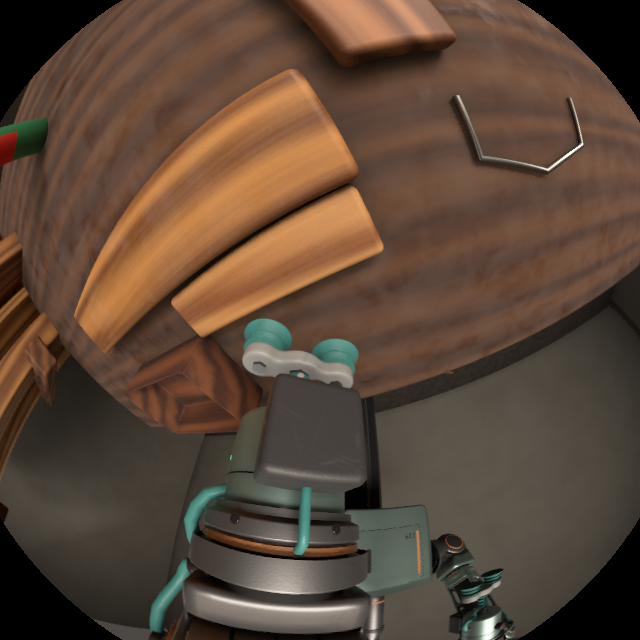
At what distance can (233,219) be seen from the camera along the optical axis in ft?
0.493

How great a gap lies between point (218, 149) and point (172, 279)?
0.414 feet

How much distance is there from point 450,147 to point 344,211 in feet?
0.368

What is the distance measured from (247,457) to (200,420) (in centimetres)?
34.0

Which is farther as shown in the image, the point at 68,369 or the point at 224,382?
the point at 68,369

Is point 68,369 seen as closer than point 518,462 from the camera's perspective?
No

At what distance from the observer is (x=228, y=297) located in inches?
7.99

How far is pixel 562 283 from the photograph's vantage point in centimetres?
18.0

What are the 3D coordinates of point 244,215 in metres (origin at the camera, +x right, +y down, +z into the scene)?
(-0.056, -0.077, 0.149)

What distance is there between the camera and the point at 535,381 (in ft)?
3.803

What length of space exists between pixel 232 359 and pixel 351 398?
0.820 ft

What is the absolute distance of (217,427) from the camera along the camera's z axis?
300 millimetres

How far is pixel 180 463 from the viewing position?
189.9 cm

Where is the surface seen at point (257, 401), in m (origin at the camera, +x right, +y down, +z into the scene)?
(-0.089, 0.116, 0.300)

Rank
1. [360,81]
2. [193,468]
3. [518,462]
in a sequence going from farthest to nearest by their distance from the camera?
[193,468] > [518,462] > [360,81]

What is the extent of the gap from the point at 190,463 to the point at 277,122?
3057mm

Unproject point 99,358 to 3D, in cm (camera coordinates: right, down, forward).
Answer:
(-51.2, 8.9, 34.3)

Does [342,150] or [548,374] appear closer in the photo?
[342,150]

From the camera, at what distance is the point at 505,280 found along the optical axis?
0.633 ft

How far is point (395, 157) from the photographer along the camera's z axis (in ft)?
0.459

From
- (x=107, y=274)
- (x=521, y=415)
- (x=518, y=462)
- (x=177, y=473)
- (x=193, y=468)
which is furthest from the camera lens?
(x=193, y=468)

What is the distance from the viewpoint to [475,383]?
4.896 feet

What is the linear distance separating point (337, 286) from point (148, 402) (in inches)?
15.39
